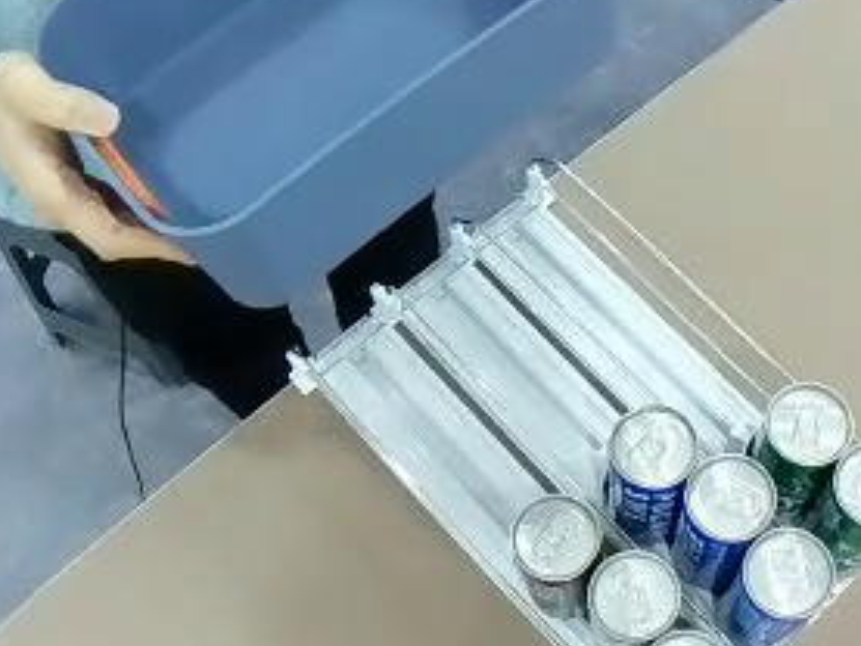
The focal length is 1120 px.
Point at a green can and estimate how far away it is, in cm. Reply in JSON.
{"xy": [806, 427], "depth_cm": 63.6}
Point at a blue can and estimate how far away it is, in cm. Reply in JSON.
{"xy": [728, 495], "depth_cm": 61.9}
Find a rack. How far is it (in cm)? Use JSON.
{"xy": [489, 380], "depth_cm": 79.4}
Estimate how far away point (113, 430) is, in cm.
170.9
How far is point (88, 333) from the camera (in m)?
1.749
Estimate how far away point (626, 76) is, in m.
2.036
